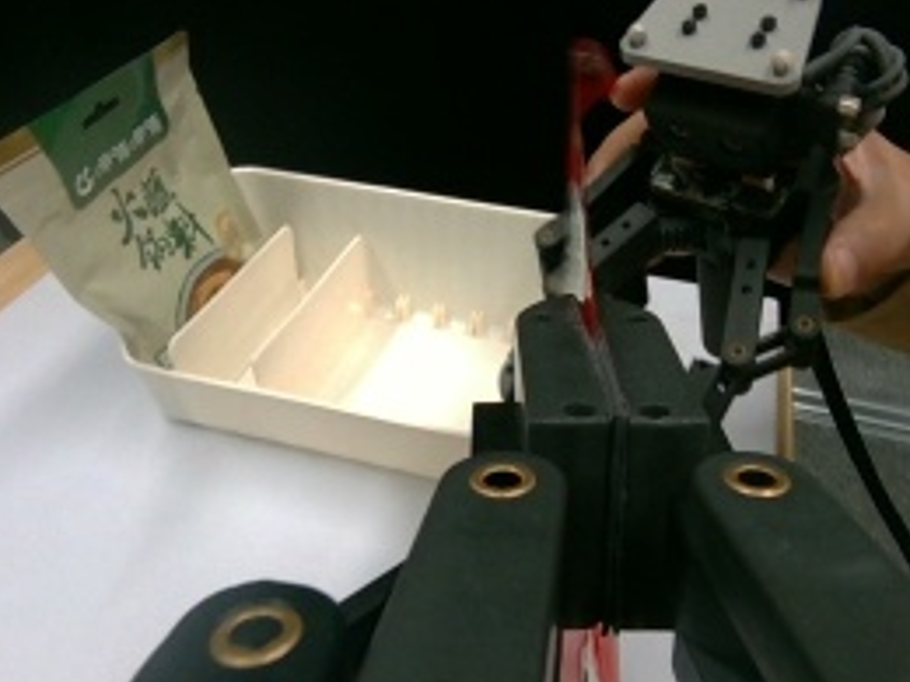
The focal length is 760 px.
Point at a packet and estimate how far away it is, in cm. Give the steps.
Location: (106, 176)
Edges: (74, 95), (200, 305)
Span in pixels = √((200 − 74)² + (305 − 95)²) = 245 px
Physical span ≈ 12.1 cm
Depth = focal length × physical span / span in pixels = 760 × 12.1 / 245 = 37.5 cm
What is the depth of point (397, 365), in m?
0.472
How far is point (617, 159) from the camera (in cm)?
28.0
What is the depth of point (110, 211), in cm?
37.8
